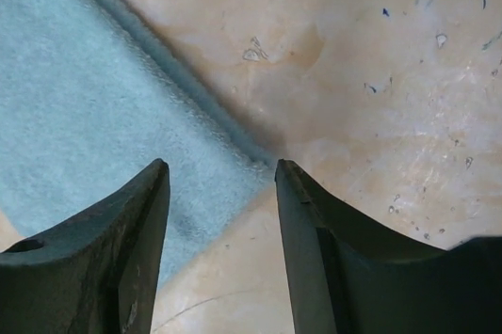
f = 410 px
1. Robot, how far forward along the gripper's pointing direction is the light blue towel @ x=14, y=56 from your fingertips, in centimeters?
About 9.6 cm.
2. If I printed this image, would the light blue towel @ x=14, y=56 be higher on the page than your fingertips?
Yes.
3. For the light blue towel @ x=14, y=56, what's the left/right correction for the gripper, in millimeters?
It comes to 124 mm to the left.
